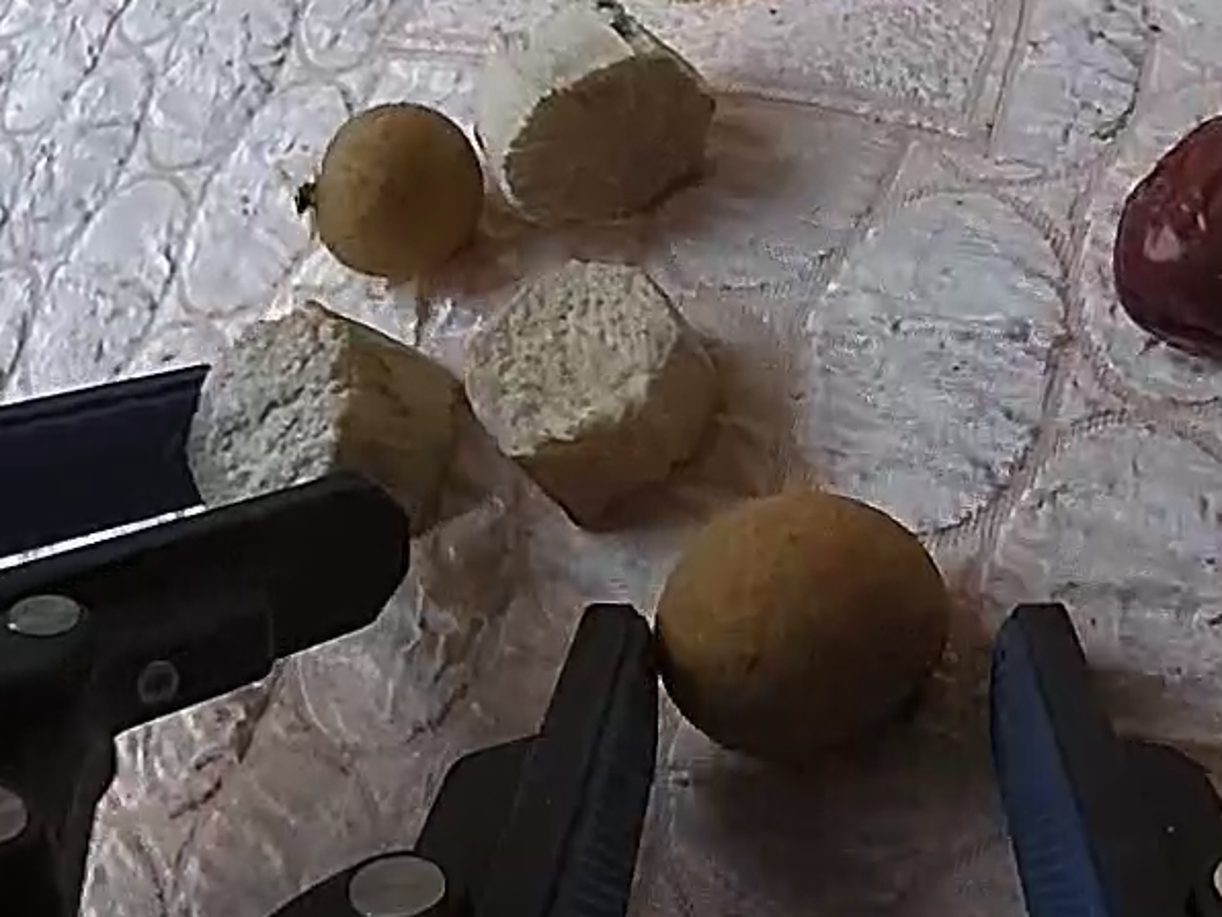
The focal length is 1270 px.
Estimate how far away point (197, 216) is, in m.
0.196
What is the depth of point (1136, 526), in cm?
13.2
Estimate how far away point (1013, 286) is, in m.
0.149
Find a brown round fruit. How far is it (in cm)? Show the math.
Pixel: (804, 620)
Edge pixels: (667, 576), (931, 678)
Apparent span = √((931 − 667)² + (678 − 576)²) = 283 px
Physical span ≈ 2.7 cm
Distance from the camera = focal length × physical span ÷ apparent span = 1270 × 2.7 ÷ 283 = 12.1 cm
